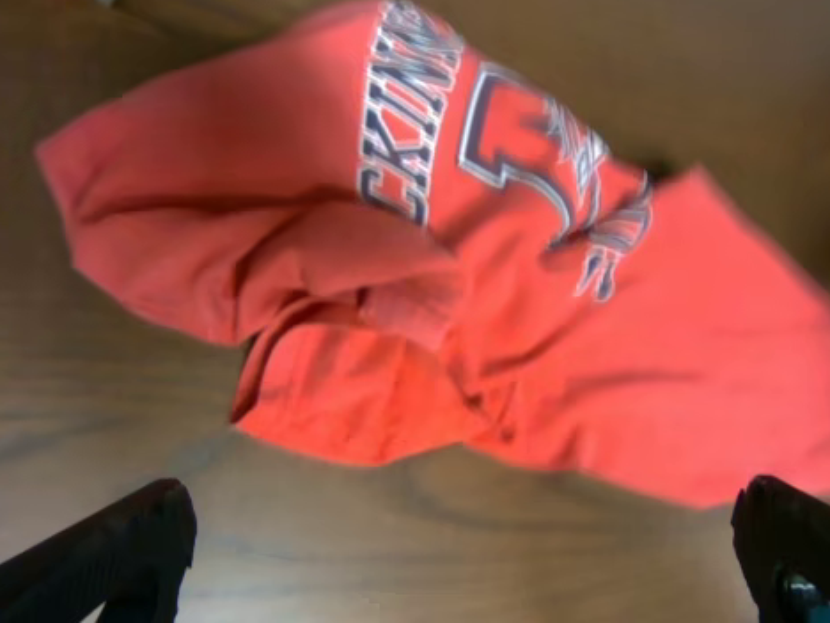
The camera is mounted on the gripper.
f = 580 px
Q1. Depth to the red fabric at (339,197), please. Measure in centimetres. Leave out the unit.
A1. 30.2

Q2. Does the red fabric sit on the left-hand side of the gripper in this picture?
A2. yes

